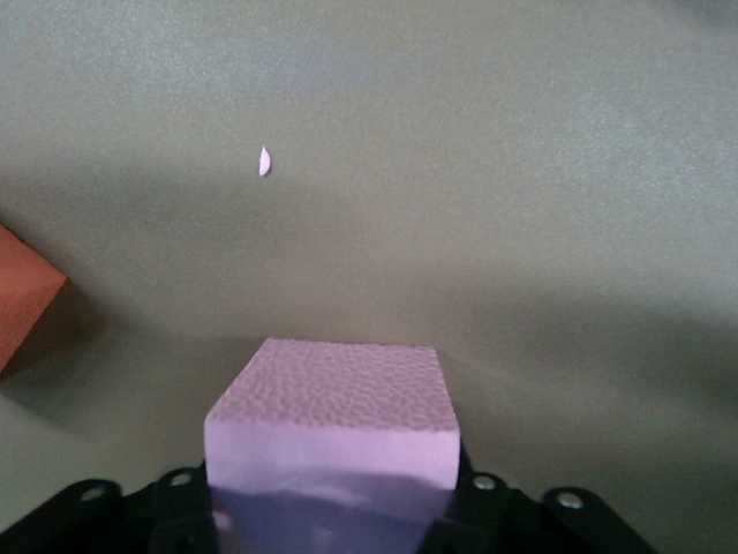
Q1. Can you tell whether the pink block @ (347,426) is broader than 100 millimeters? Reply YES or NO.
A1. NO

Q2. I want to know how far the pink block @ (347,426) is from the camera. Answer in mm.
A2. Roughly 104 millimeters

Q3. distance camera the orange cube @ (31,282)
Answer in mm.
A3. Roughly 143 millimeters

